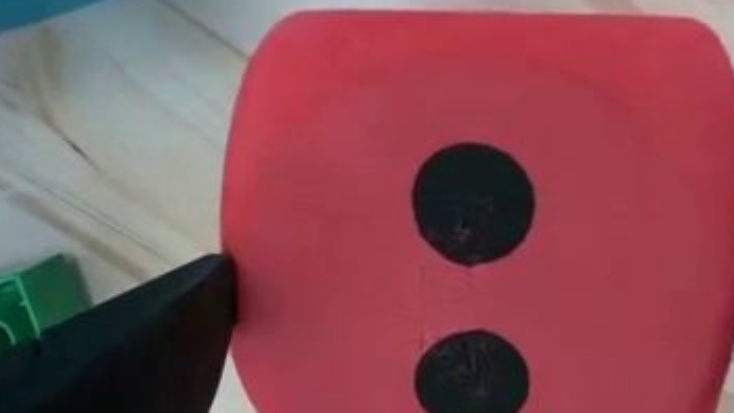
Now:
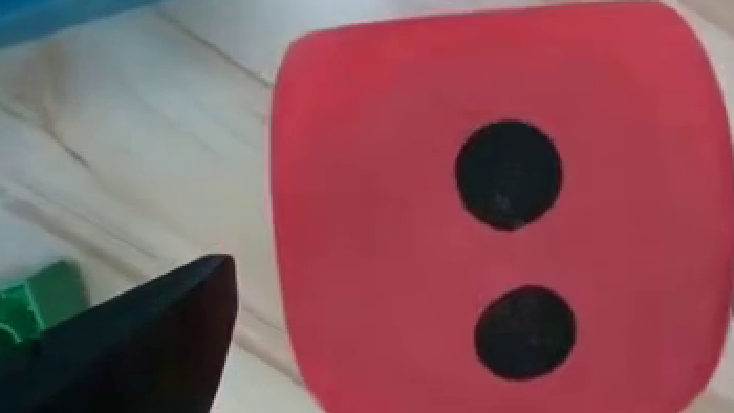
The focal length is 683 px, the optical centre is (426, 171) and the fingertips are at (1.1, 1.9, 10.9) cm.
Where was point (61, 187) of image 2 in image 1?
[61, 180]
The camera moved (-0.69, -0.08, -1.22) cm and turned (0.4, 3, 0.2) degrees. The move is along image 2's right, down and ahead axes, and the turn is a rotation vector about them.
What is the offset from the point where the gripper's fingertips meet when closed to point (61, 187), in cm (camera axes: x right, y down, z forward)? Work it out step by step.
In image 1: (61, 180)
Lens distortion: small
Corrected for the turn = (61, 180) rotated by (-0.4, -3, -0.2) degrees = (14, 186)
Parallax in x = 14 - 61 = -47 px
Pixels from centre = 14 - 426 = -412 px
Depth = (focal length * move right - pixels from centre * move ahead) / parallax = (683 * (-0.69) - (-412) * (-1.22)) / (-47) = (-471.27 - 502.64) / (-47) = -973.91 / (-47) = 20.7 cm
Right of the camera = (x - centre x) * depth / focal length = (61 - 426) * 20.7 / 683 = -11.1 cm
Down from the camera = (y - centre y) * depth / focal length = (187 - 171) * 20.7 / 683 = 0.5 cm
Offset = (right, down, depth) - fingertips = (-11.1, 0.5, 20.7) - (1.1, 1.9, 10.9) = (-12.2, -1.4, 9.8) cm
Between the fingers? no
